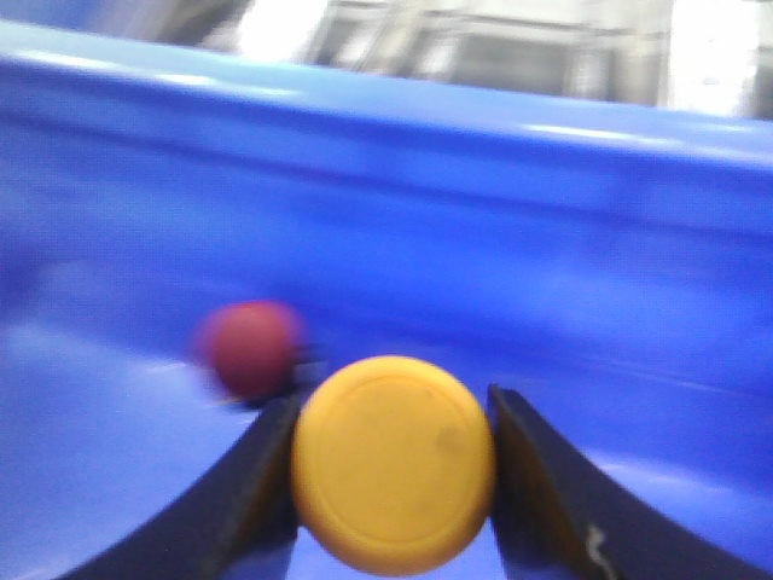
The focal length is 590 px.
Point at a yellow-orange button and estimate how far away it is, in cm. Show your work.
Position in the image: (393, 446)
Edge pixels: (291, 465), (494, 465)
Apparent size = 494 − 291 = 203 px
Real size ≈ 3.4 cm
Distance from the camera = focal length × real size / apparent size = 590 × 3.4 / 203 = 9.9 cm
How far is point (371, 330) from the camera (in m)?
0.298
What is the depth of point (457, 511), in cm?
9.7
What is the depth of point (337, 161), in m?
0.182
